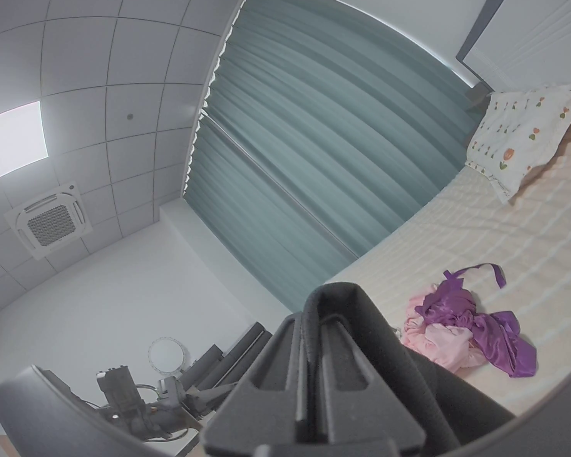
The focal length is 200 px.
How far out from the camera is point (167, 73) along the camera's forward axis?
1529 mm

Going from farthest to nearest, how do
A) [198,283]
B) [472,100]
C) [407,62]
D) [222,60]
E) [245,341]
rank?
1. [198,283]
2. [245,341]
3. [222,60]
4. [407,62]
5. [472,100]

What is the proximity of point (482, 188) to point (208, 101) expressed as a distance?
8.968 ft

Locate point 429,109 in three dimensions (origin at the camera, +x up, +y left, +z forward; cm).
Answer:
(83.8, -101.8, 105.7)

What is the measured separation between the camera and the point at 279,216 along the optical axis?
2.291 meters

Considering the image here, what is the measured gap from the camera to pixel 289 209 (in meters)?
2.160

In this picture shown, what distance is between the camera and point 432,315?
0.351 m

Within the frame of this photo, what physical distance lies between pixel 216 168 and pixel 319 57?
1.823 meters

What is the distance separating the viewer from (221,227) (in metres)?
3.054

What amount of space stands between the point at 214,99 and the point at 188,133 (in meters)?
0.651

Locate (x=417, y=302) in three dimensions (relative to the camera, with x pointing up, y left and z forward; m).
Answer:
(-0.217, -0.369, 0.480)

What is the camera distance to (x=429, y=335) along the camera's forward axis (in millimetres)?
312

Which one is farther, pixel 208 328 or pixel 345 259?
pixel 208 328

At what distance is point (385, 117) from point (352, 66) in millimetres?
487

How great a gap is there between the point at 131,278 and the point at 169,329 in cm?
95.2

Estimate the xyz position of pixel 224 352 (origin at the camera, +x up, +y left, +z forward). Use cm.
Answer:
(-175.5, 88.7, 257.2)

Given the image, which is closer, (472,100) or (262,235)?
(472,100)

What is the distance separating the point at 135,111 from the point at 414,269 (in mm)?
2653

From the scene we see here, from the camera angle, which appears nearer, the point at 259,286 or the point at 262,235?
the point at 262,235

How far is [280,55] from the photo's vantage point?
1.429 meters

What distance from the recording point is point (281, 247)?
2.514 m

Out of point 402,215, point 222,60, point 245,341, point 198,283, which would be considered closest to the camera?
point 402,215

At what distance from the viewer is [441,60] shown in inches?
31.98
